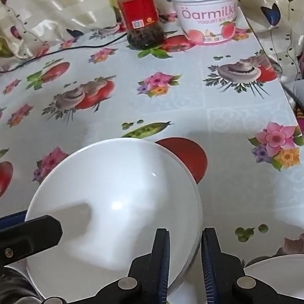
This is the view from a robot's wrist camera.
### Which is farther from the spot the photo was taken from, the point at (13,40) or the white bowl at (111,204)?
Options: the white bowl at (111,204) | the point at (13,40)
the point at (13,40)

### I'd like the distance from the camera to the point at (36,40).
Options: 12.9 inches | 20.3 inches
20.3 inches

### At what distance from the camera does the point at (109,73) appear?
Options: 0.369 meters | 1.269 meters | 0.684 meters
0.369 meters

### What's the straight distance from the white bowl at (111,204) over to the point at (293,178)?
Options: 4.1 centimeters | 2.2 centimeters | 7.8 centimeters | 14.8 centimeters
14.8 centimeters

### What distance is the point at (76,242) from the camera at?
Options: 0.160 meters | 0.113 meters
0.160 meters

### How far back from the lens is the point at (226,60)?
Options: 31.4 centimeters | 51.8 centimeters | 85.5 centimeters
31.4 centimeters

